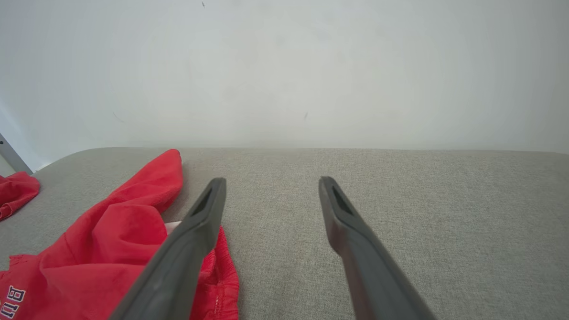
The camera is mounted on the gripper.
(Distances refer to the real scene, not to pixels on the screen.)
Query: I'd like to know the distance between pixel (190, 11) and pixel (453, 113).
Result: About 21.1 inches apart.
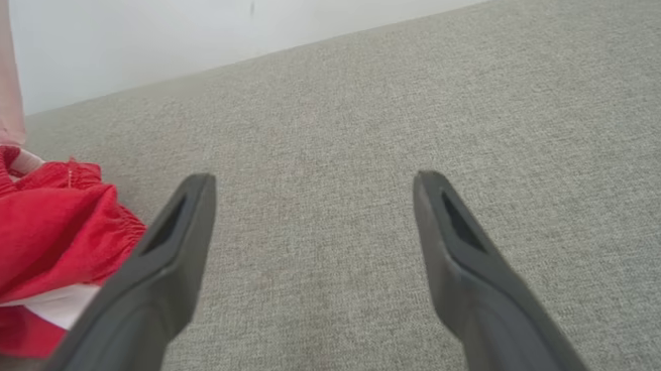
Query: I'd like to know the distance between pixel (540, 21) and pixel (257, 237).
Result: About 10.1 inches apart.
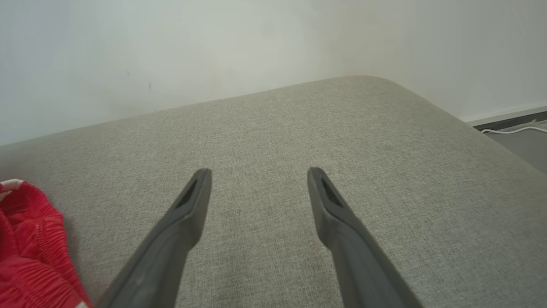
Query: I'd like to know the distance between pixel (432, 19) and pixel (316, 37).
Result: About 10.7 inches apart.
